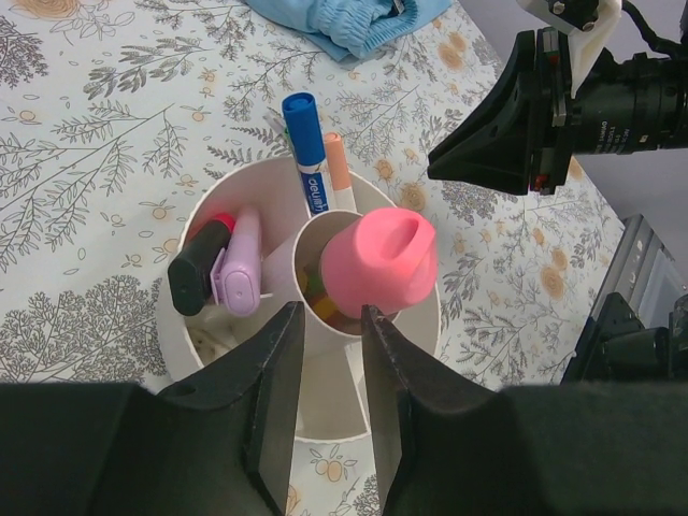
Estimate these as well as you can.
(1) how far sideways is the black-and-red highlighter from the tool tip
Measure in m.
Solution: Should be 0.054 m to the left.
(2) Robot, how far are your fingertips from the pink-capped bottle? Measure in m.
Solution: Close to 0.026 m.
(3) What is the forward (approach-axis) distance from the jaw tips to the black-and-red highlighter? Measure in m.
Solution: 0.017 m in the pointing direction.
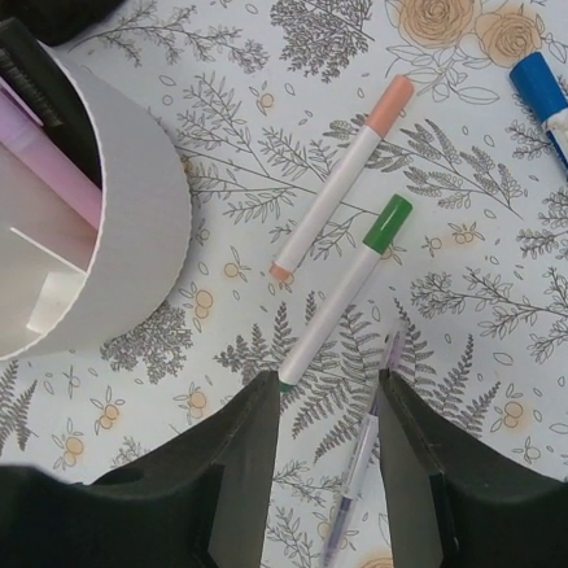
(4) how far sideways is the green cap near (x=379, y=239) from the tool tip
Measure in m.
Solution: Should be 0.025 m to the right.
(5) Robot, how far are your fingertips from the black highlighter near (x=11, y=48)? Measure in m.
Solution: Close to 0.175 m.
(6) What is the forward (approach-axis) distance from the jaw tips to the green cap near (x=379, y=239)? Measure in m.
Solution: 0.119 m in the pointing direction.
